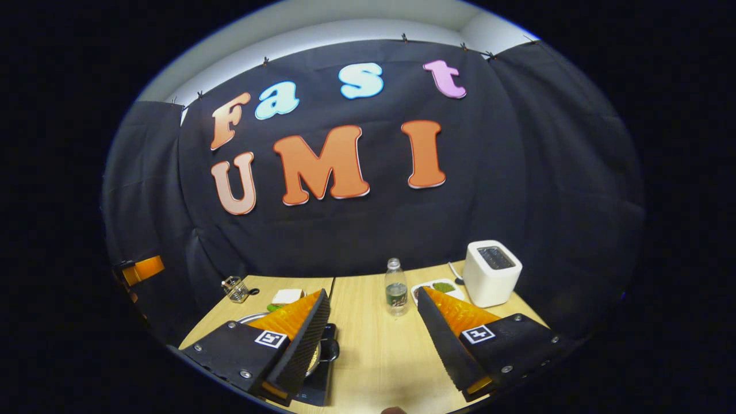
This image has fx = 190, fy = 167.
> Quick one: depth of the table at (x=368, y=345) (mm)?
348
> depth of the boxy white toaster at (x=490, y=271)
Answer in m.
0.365
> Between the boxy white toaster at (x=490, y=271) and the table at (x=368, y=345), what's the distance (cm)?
37.3
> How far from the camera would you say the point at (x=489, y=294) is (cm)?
36.5
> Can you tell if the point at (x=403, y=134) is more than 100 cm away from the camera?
No.
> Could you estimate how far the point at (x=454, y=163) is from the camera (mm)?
666
